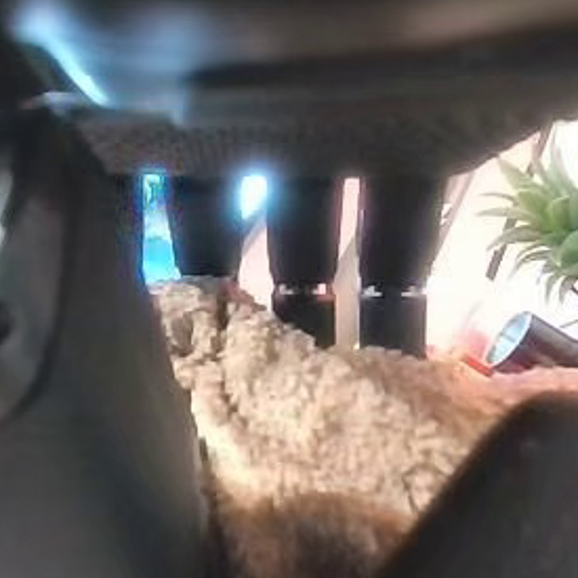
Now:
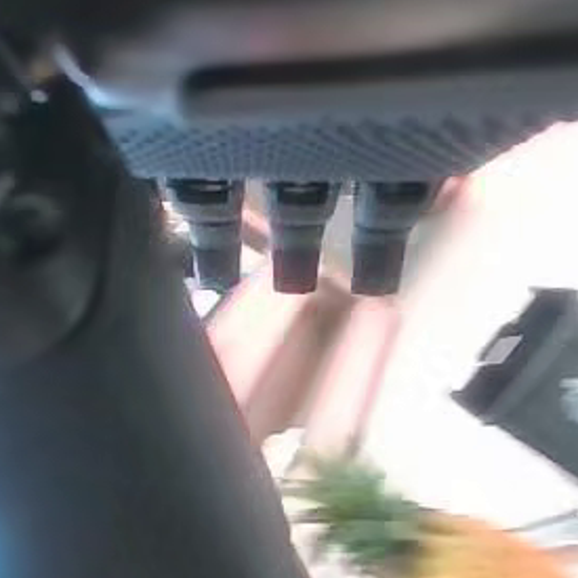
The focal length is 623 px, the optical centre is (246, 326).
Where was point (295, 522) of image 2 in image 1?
[498, 243]
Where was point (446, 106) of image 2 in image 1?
on the gripper
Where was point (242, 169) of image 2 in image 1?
on the gripper
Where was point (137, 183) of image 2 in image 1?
on the gripper
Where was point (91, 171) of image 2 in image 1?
on the gripper
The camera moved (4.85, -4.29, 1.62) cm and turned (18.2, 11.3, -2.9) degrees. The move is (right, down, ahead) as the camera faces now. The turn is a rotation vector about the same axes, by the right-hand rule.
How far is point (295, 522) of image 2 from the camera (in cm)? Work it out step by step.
In image 1: (498, 243)
Lens distortion: small
Corrected for the turn = (498, 243) rotated by (-18.2, -11.3, 2.9) degrees = (364, 452)
Shift in y = 452 - 522 = -70 px
Pixels from centre = 452 - 326 = 126 px
Depth = (focal length * move down - pixels from centre * move ahead) / shift = (623 * (-4.29) - 126 * 1.62) / (-70) = (-2672.67 - 204.12) / (-70) = -2876.79 / (-70) = 41.1 cm
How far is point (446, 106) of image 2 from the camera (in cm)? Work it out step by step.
In image 1: it moves with the camera, so can't triangulate
Depth: about 6.0 cm
